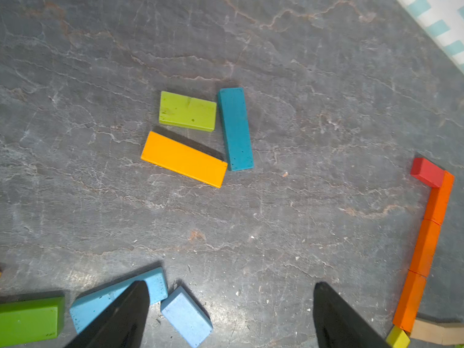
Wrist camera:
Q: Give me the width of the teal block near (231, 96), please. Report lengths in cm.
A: In reality, the teal block near (231, 96) is 3.1 centimetres wide.
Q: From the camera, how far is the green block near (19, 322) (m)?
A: The distance between the lens and the green block near (19, 322) is 0.183 metres.
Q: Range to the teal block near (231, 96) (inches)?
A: The teal block near (231, 96) appears at a camera distance of 9.4 inches.
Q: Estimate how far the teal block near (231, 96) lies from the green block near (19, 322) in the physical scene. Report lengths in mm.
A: The Euclidean distance from the green block near (19, 322) to the teal block near (231, 96) measures 289 millimetres.
